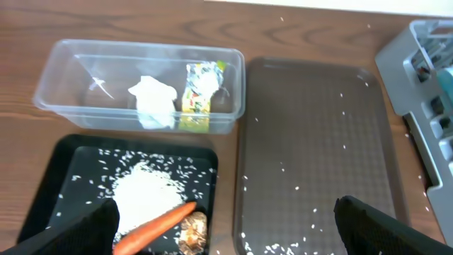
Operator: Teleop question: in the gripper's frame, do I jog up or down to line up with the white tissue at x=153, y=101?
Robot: Down.
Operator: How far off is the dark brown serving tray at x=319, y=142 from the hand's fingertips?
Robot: 0.393 m.
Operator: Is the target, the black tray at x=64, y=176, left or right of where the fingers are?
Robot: Left.
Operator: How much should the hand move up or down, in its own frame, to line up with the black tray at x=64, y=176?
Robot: Down 0.171 m.
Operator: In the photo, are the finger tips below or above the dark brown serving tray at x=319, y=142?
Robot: Below.
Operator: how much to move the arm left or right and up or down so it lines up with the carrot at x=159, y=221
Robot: Left 0.106 m, down 0.215 m.
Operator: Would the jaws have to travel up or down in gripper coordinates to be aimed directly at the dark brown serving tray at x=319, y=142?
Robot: Down.
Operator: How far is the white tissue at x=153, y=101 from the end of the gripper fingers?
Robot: 0.381 m.
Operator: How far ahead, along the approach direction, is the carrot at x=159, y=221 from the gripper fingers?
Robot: 0.185 m.
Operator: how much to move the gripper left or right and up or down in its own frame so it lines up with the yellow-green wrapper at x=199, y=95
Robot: Left 0.053 m, down 0.063 m.
